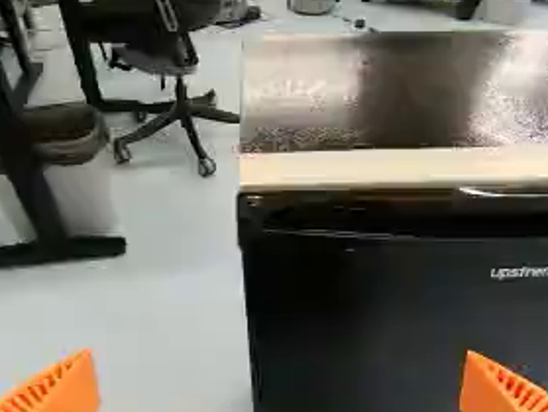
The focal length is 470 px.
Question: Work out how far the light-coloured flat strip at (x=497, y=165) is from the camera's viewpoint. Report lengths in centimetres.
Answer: 38.1cm.

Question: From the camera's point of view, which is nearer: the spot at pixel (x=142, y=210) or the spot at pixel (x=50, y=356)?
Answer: The spot at pixel (x=50, y=356).

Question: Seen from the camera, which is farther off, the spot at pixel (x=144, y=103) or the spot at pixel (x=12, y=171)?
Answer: The spot at pixel (x=144, y=103).

